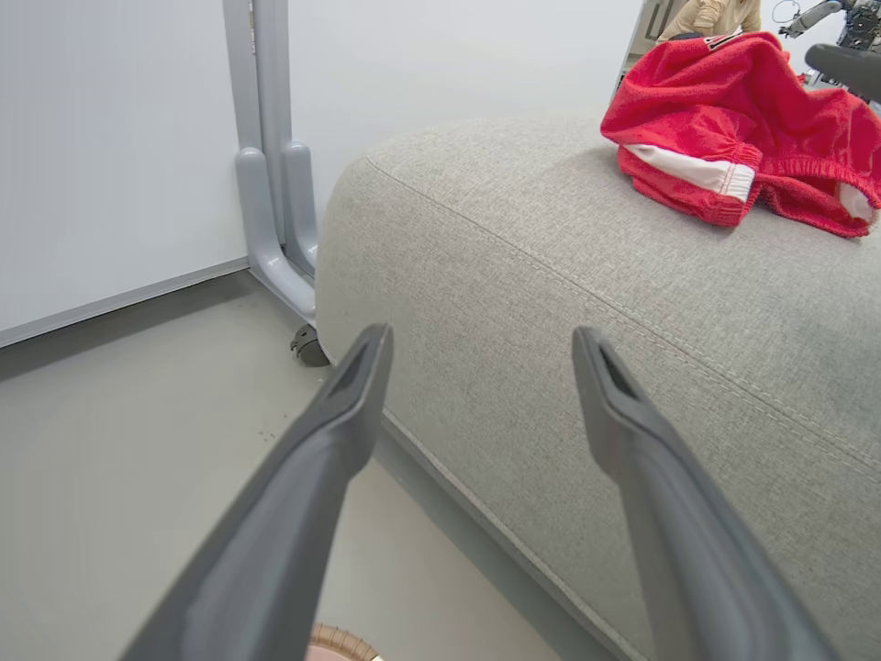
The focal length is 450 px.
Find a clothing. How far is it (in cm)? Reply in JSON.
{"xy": [730, 139], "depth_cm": 31.8}
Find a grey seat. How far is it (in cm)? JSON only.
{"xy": [796, 336], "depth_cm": 25.0}
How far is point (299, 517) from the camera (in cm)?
6.6
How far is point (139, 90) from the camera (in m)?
0.462
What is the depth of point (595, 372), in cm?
9.0
